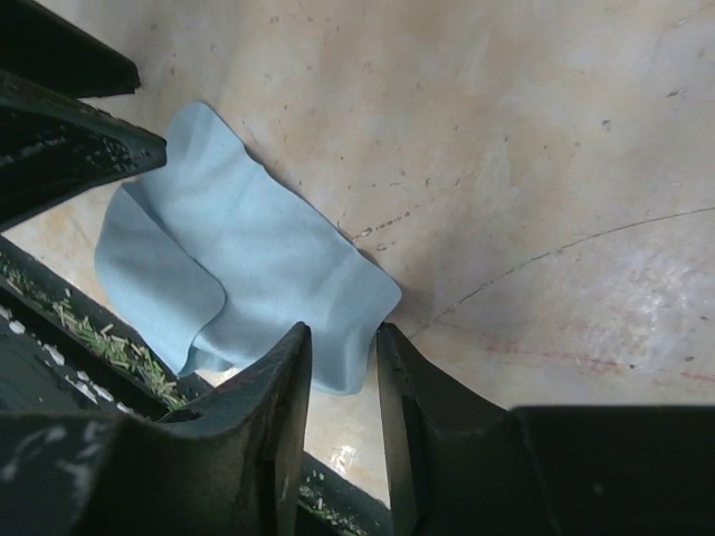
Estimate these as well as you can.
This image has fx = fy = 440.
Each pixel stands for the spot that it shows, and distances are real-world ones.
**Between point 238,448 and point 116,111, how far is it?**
approximately 7.6 inches

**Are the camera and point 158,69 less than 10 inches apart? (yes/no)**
yes

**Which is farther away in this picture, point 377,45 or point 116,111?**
point 116,111

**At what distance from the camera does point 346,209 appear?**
approximately 6.3 inches

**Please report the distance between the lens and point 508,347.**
approximately 5.7 inches

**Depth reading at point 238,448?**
approximately 2.0 inches

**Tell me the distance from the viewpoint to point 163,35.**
approximately 7.0 inches

